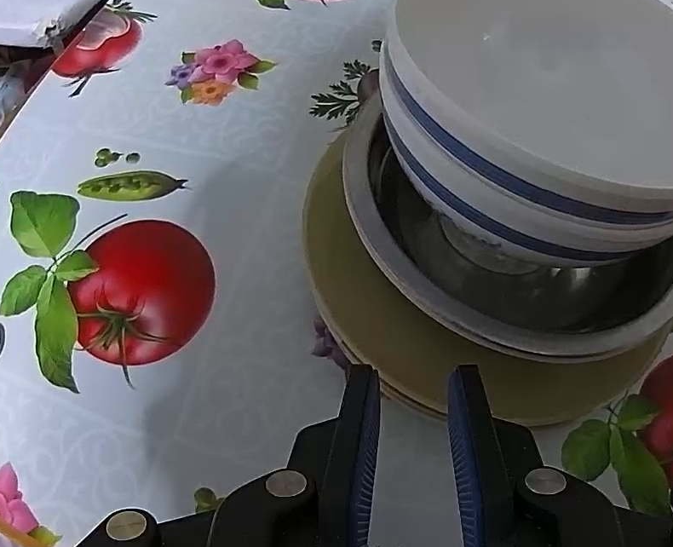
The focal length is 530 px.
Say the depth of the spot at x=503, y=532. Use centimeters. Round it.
approx. 7 cm
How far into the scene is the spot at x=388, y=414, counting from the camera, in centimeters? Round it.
approx. 19 cm
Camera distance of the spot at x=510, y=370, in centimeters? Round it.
approx. 16 cm
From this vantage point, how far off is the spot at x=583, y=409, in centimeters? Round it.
approx. 15 cm
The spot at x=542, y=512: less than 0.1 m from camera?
yes
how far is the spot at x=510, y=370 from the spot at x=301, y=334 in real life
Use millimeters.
approx. 81 mm
